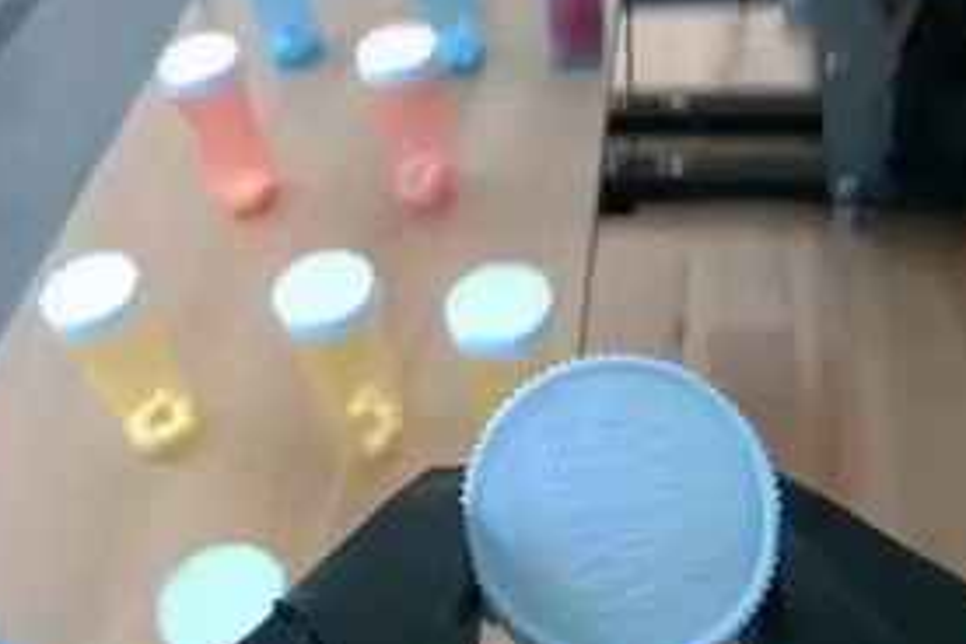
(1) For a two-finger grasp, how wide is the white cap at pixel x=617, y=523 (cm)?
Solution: 3
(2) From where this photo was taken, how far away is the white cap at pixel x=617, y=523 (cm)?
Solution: 9
